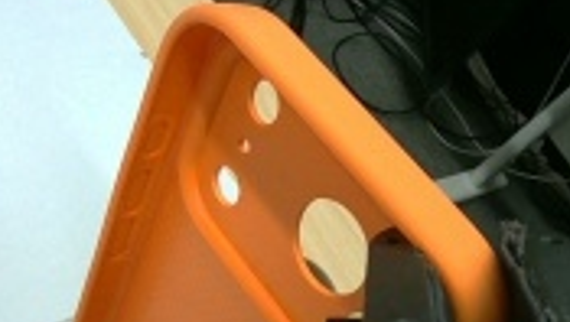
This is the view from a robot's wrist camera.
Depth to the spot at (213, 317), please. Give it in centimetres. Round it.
14 centimetres, roughly.
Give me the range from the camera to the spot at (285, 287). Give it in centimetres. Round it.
It's 12 centimetres away.
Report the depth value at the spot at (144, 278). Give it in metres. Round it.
Estimated at 0.16 metres.
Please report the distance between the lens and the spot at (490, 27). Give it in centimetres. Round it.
The depth is 160 centimetres.
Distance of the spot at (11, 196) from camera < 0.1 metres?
No.
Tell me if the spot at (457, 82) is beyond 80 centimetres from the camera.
Yes.
